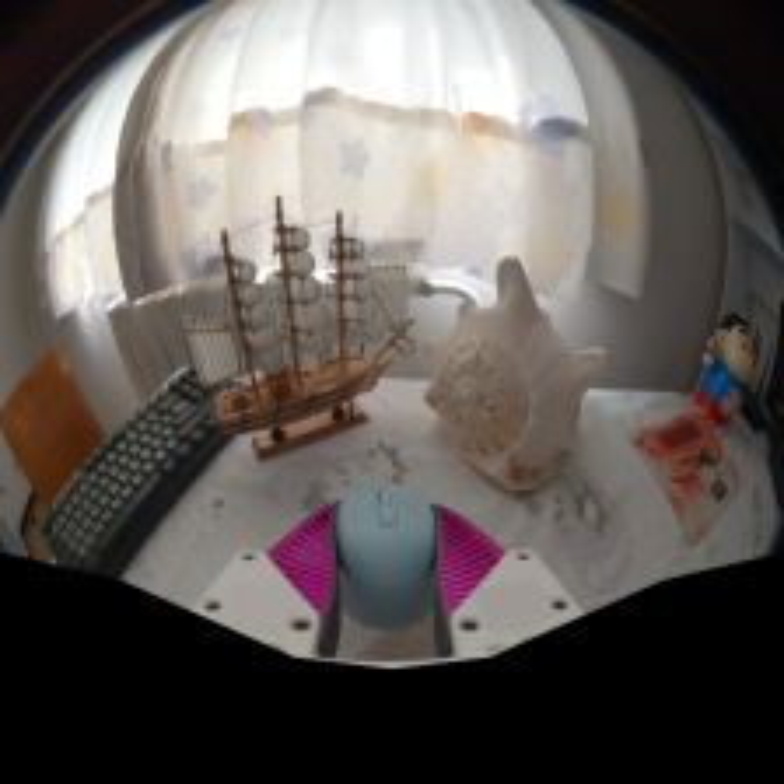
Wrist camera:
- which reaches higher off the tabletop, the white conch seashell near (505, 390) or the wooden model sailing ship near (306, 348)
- The wooden model sailing ship
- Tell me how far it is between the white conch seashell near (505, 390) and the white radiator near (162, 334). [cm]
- 73.0 centimetres
